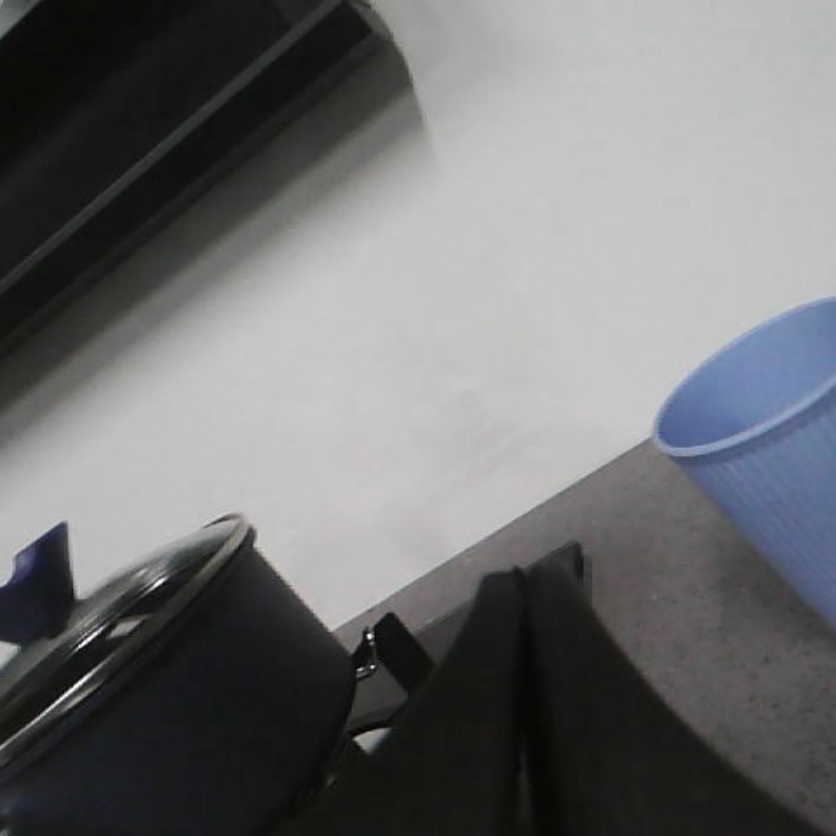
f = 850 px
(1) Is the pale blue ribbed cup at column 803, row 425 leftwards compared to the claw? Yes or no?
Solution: No.
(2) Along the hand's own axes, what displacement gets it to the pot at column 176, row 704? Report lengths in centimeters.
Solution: Go 12.4 centimeters to the left, 13.8 centimeters down and 15.1 centimeters forward.
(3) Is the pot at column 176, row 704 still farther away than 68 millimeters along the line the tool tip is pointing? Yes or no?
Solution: Yes.
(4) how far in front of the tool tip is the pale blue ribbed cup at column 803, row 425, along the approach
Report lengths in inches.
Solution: Looks like 4.7 inches.
